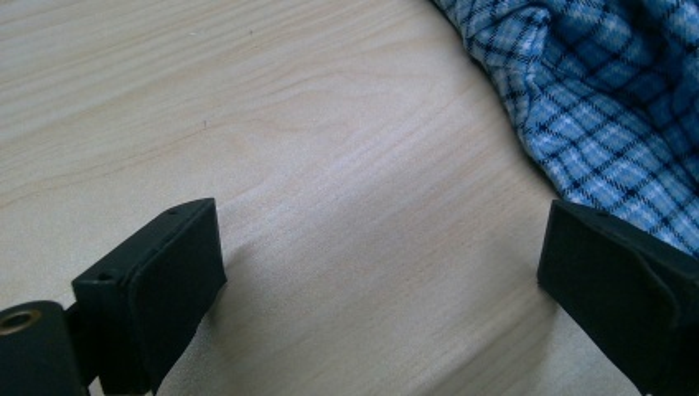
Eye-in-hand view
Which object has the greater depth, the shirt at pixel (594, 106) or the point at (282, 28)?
Measured from the camera, the farther of the shirt at pixel (594, 106) and the point at (282, 28) is the point at (282, 28).

